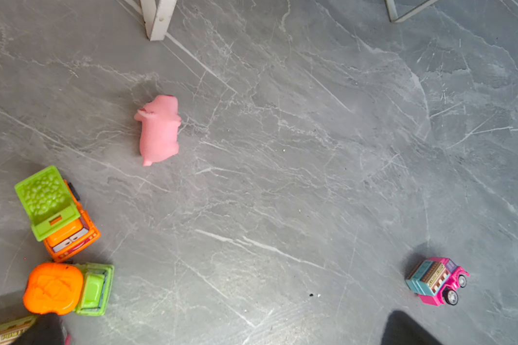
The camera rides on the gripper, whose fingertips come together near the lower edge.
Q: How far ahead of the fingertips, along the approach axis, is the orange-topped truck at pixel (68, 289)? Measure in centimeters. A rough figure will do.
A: 7 cm
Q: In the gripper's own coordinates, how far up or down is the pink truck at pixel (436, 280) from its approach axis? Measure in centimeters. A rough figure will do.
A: down: 16 cm
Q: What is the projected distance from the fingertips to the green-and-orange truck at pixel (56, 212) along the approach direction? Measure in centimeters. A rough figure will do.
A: 10 cm
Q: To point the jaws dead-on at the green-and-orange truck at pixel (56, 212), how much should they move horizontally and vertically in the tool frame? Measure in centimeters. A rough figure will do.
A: left: 10 cm, down: 3 cm
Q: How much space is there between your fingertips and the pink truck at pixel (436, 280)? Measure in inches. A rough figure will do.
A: 12 in
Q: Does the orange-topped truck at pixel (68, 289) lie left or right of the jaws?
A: left
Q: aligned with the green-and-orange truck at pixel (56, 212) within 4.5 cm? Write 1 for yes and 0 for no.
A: 0
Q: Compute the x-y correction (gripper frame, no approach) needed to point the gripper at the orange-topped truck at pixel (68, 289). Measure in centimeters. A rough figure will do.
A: left: 9 cm, down: 7 cm
